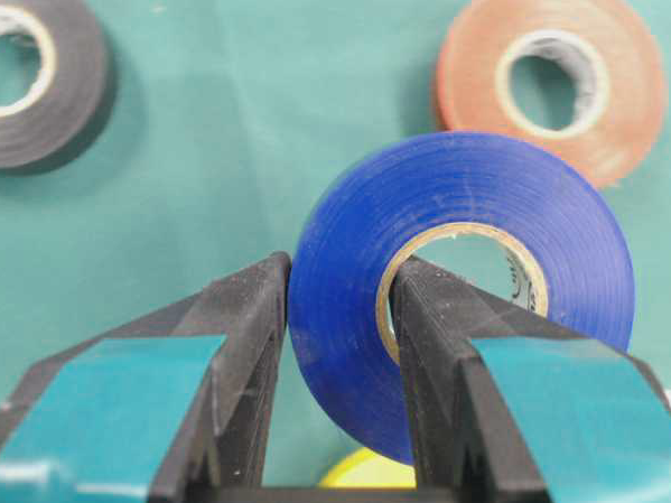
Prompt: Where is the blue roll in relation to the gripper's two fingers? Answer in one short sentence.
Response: One side of the blue roll's ring is between the gripper's two fingers.

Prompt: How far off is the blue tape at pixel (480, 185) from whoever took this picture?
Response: Roughly 5.2 inches

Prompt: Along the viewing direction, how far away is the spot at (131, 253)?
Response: Roughly 9.6 inches

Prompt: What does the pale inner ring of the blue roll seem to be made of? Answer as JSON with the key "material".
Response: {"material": "cardboard"}

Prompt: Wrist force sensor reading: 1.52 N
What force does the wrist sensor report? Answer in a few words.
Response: 1.52 N

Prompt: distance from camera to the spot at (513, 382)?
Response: Roughly 3.1 inches

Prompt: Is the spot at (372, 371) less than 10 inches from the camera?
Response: Yep

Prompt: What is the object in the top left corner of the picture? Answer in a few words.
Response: a dark grey or black tape roll

